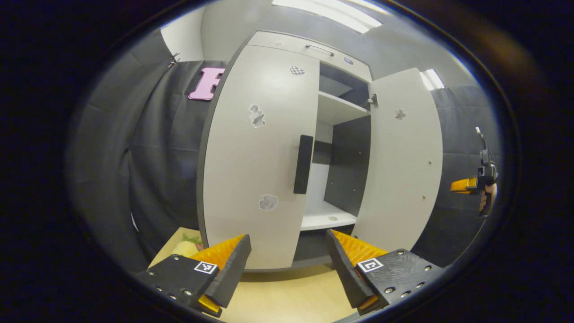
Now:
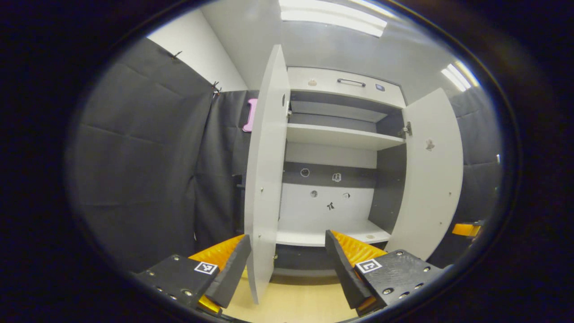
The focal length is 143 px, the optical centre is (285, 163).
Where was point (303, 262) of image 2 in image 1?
hidden
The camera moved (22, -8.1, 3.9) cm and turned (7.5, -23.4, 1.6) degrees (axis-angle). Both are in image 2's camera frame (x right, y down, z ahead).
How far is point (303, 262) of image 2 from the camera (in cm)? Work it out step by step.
Match in image 1: hidden, so can't triangulate
Depth ≈ 57.2 cm
